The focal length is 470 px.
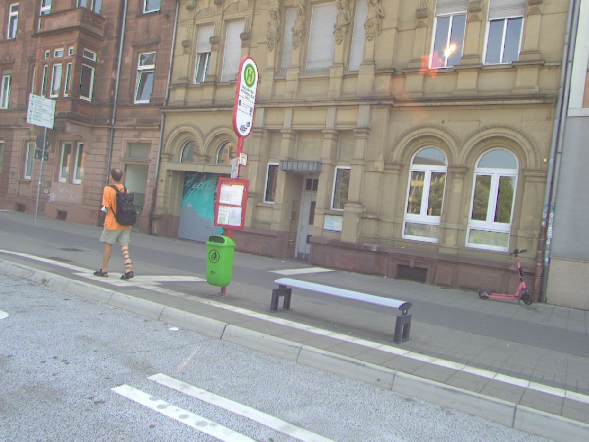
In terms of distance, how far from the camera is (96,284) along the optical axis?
22.0 ft

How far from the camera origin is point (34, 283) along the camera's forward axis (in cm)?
710

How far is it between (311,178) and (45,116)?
398 inches

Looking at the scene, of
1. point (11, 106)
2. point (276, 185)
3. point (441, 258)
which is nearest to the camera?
point (441, 258)

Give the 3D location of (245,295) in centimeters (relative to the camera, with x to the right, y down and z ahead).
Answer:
(-81, 119, 771)

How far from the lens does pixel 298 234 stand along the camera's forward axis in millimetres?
15731

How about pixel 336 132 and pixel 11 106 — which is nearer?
pixel 336 132

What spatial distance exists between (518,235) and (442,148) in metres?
3.01

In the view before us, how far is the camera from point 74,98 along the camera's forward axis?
19.3m

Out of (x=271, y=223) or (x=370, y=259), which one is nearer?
(x=370, y=259)

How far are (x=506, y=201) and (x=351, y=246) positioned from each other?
9.33m

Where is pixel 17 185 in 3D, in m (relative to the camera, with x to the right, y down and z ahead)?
(-14.06, -1.71, 23.68)

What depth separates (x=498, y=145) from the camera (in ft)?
40.2

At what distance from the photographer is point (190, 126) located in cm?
1759

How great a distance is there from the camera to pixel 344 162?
14.2 meters

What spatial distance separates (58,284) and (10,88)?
75.1 ft

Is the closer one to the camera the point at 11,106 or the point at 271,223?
the point at 271,223

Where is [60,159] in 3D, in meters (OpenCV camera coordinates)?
(-10.87, -2.74, 21.76)

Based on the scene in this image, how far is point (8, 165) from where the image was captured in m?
24.2

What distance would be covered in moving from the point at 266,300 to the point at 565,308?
7418 millimetres

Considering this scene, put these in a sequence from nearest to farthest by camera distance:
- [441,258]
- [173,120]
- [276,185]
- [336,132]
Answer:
[441,258] → [336,132] → [276,185] → [173,120]

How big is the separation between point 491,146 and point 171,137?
11540 mm

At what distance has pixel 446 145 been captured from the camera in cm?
1282
